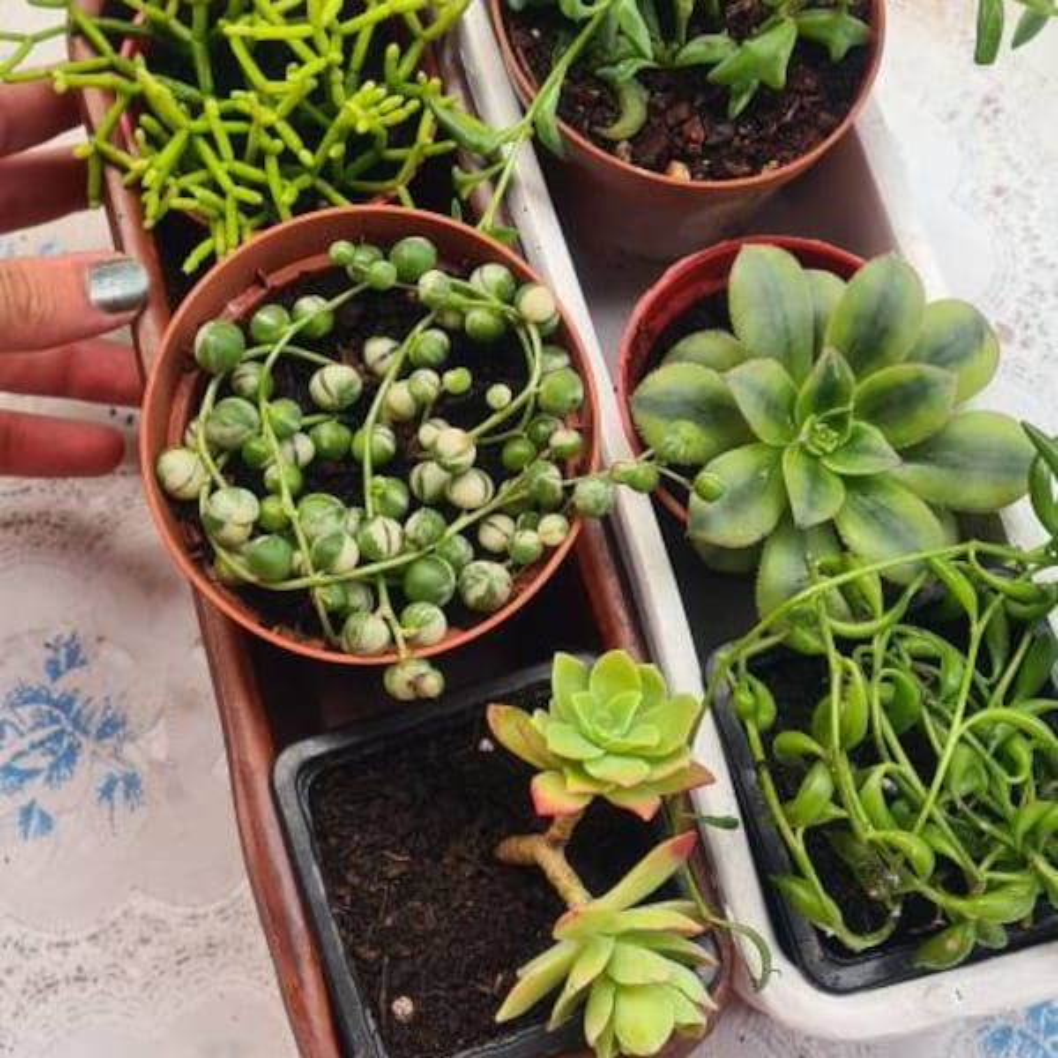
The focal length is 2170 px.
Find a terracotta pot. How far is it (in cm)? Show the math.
Location: (238, 302)
Endpoints: (295, 651), (330, 210)
Size in the image = √((330 - 295)² + (651 - 210)²) = 442 px
True size ≈ 8.9 cm
Depth = focal length × true size / size in the image = 2170 × 8.9 / 442 = 43.7 cm
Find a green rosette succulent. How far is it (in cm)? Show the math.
Location: (829, 422)
Endpoints: (639, 429), (1009, 418)
Size in the image = √((1009 - 639)² + (429 - 418)²) = 370 px
True size ≈ 7.4 cm
Depth = focal length × true size / size in the image = 2170 × 7.4 / 370 = 43.4 cm
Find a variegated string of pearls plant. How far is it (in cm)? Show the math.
Location: (394, 429)
Endpoints: (200, 521), (581, 383)
Size in the image = √((581 - 200)² + (521 - 383)²) = 405 px
True size ≈ 7.9 cm
Depth = focal length × true size / size in the image = 2170 × 7.9 / 405 = 42.3 cm
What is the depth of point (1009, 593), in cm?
41.6
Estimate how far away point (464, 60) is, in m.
0.470
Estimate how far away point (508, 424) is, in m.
0.442
